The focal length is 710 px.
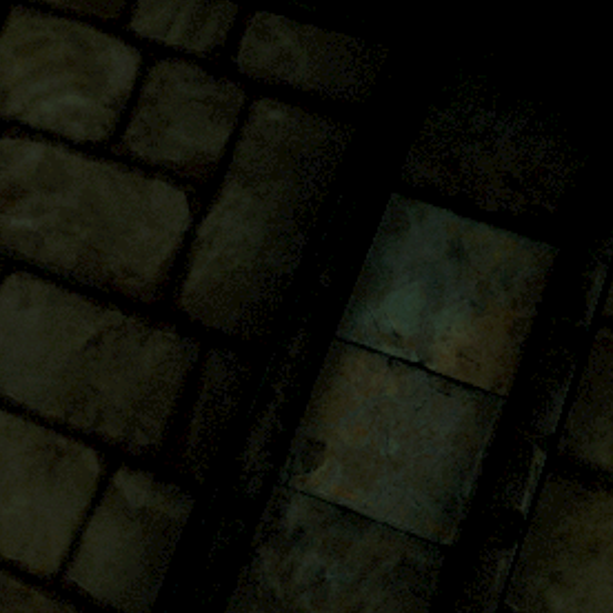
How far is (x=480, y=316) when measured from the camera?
1.31m

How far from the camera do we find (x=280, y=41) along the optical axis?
167cm

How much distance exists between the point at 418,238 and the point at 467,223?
9 centimetres

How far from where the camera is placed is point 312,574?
1187 millimetres

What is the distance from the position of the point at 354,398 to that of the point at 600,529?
1.76ft

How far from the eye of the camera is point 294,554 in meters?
1.20

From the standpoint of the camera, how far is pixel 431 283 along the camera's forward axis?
1.33 metres

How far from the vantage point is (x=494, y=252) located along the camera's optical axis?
1340mm

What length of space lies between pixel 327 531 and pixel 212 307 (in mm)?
539

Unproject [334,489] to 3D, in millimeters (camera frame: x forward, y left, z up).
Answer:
(1228, -48, -329)

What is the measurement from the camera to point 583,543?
4.30ft

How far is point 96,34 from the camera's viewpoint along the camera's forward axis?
1.71 meters

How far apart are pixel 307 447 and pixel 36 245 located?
2.54 feet

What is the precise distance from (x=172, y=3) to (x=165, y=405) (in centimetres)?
92

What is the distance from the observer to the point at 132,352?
148 cm

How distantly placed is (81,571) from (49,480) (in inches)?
7.8

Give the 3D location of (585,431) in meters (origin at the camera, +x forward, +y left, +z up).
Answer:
(1.38, -0.54, -0.25)

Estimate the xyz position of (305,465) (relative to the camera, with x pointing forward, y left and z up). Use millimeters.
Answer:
(1244, 4, -289)
